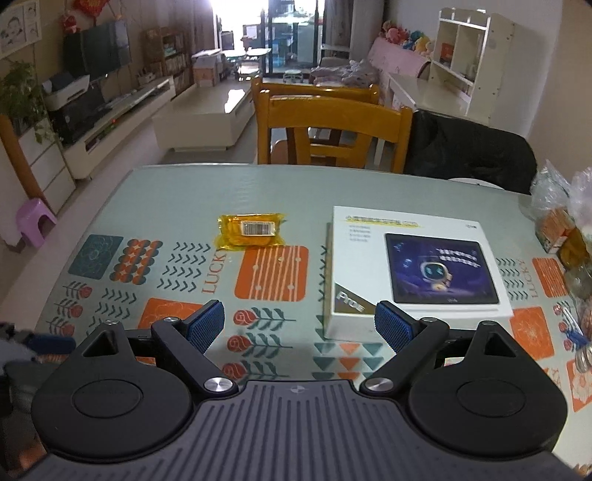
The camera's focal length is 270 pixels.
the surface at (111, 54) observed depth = 1904 mm
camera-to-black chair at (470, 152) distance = 628 mm
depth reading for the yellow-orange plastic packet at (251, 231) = 412 mm
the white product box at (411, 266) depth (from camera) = 326 mm
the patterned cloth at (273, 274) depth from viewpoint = 403 mm
